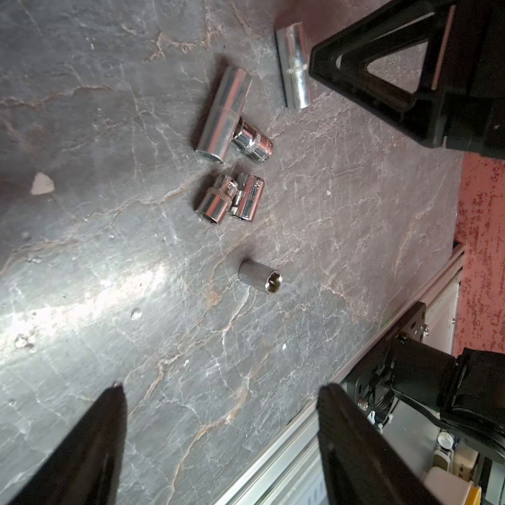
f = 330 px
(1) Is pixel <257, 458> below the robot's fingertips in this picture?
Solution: yes
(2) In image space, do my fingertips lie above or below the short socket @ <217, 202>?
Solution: below
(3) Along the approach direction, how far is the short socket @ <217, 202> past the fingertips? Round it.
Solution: 10 cm
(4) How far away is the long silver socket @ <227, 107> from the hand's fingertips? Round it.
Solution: 13 cm
